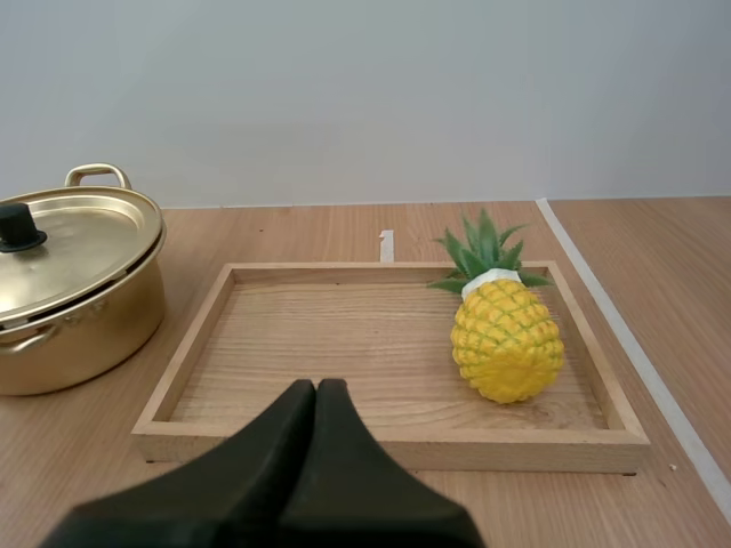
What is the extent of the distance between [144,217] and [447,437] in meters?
0.260

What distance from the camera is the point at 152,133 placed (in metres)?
0.454

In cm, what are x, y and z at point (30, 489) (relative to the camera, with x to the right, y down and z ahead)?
(-18.0, 11.3, 23.4)

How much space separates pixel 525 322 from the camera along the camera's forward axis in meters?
0.225

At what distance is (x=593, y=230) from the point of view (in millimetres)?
424

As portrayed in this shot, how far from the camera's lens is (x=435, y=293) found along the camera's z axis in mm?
342

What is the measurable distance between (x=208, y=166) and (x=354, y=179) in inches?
6.21

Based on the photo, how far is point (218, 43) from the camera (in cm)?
40.0

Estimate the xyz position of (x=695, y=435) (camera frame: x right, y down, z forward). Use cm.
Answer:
(18.1, 8.7, 24.3)

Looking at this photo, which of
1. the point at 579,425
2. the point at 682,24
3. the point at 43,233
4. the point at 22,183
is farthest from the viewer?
the point at 22,183

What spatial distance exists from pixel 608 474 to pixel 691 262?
0.242 m

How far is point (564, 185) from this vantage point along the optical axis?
1.541 ft

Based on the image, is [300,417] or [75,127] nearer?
[300,417]

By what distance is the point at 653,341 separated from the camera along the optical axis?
301 millimetres

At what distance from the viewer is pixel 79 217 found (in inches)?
13.10

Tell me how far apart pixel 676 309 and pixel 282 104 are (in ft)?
1.259

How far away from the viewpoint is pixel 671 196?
472 mm

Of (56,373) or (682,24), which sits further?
(682,24)

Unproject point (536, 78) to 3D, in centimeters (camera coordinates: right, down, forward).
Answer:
(15.5, -18.6, 40.6)

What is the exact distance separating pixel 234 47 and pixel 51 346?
297 millimetres

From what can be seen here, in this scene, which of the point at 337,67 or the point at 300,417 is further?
the point at 337,67

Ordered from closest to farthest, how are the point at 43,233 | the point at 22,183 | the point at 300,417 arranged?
the point at 300,417 → the point at 43,233 → the point at 22,183

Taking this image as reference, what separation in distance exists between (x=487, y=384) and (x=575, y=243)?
22.9 cm
